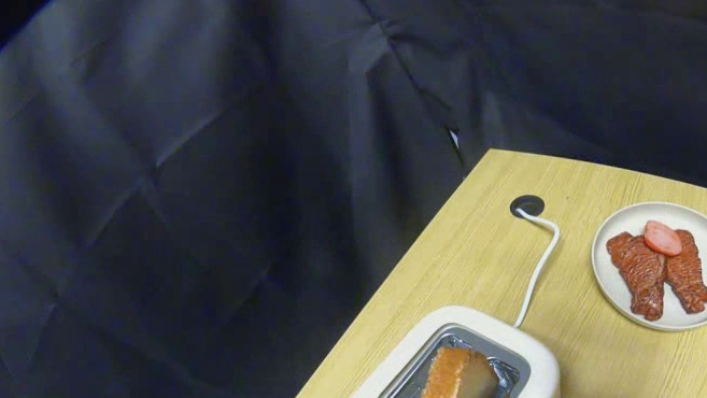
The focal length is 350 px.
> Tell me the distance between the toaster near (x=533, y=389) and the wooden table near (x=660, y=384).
About 21.6 centimetres apart.
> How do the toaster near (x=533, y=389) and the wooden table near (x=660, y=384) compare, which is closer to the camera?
The closer one is the toaster.
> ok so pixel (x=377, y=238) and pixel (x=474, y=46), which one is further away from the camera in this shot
Pixel (x=377, y=238) lies farther out.
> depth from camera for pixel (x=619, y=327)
Roughly 28.5 centimetres.
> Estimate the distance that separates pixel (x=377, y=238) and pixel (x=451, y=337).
The distance is about 73.9 centimetres.
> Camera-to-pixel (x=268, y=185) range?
Estimated at 80.8 centimetres.
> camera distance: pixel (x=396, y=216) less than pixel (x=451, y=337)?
no
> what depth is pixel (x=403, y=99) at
I'd estimate 87.7 centimetres.
